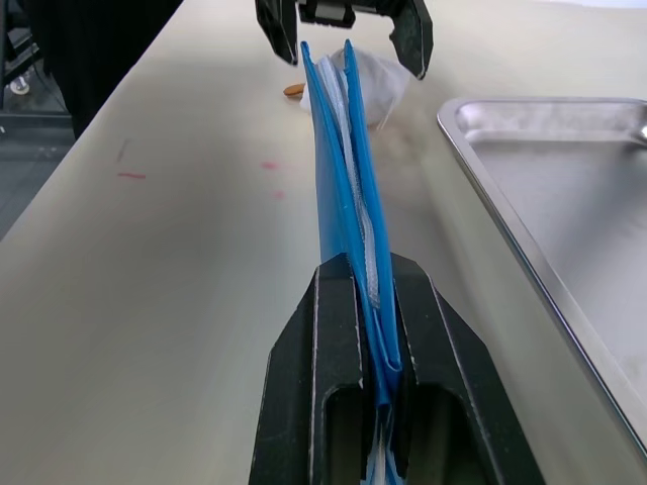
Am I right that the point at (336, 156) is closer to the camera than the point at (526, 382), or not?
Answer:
Yes.
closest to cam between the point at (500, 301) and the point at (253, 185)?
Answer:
The point at (500, 301).
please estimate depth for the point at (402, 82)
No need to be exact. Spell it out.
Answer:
Twenty-seven centimetres.
